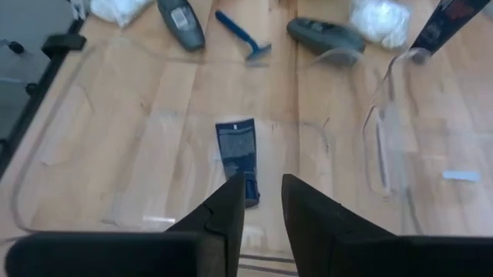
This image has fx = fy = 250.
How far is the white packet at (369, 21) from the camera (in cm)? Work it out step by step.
Actual span ≈ 8.4 cm
Opposite edges: (349, 19), (408, 27)
Apparent span = sqrt((408 - 349)^2 + (27 - 19)^2) = 60 px
Depth = focal length * actual span / apparent span = 250 * 8.4 / 60 = 35.0 cm
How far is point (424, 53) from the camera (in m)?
0.326
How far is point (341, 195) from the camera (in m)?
0.262
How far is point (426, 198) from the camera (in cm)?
25.9
